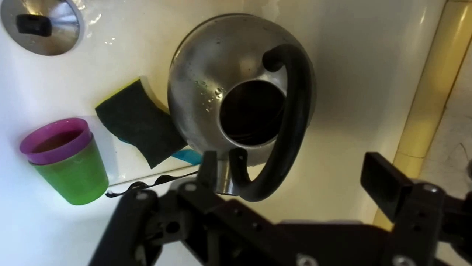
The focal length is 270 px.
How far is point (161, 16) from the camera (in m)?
0.344
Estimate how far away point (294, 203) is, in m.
0.473
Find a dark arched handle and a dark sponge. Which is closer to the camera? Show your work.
Dark arched handle: at (301, 92), depth ≈ 18.2 cm
Dark sponge: at (138, 120), depth ≈ 36.8 cm
Compare the depths: 18.2 < 36.8
Answer: dark arched handle
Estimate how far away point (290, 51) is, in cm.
20.5
